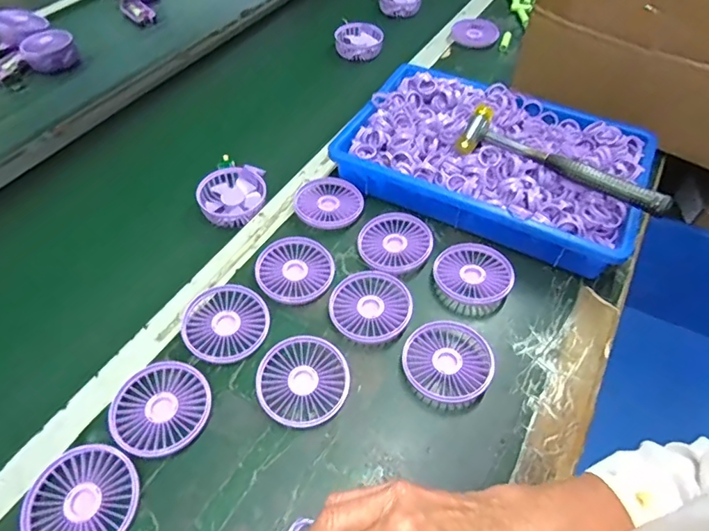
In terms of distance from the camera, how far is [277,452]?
0.427 meters

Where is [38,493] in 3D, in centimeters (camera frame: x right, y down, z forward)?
(-26.1, 18.9, 38.9)

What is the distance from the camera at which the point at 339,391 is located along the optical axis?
45.8 cm

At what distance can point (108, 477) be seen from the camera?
0.400m

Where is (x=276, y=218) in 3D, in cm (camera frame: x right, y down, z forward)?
(-9.9, -5.9, 59.9)

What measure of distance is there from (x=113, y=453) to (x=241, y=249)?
0.847 feet

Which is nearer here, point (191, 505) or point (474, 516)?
point (474, 516)

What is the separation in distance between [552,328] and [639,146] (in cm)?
28.8

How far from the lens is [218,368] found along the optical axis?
471 millimetres

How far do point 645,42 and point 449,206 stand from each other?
1.090 ft

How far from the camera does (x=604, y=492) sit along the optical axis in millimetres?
332

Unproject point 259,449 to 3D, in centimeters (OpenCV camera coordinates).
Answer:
(-8.7, 16.8, 43.0)

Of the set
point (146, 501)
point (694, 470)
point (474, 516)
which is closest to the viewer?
point (474, 516)

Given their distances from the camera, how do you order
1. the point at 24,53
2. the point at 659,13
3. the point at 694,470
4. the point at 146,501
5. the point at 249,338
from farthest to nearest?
the point at 24,53, the point at 659,13, the point at 249,338, the point at 146,501, the point at 694,470

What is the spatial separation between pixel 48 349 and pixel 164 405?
526 millimetres

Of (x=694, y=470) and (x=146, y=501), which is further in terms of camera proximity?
(x=146, y=501)

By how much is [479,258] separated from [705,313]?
0.609 meters

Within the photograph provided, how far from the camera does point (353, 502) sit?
0.986ft

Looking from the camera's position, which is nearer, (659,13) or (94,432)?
(94,432)

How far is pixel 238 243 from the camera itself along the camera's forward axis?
23.19 inches

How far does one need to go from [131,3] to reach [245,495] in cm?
100.5

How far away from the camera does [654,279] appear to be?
2.983 ft

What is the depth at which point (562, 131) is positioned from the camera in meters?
0.617
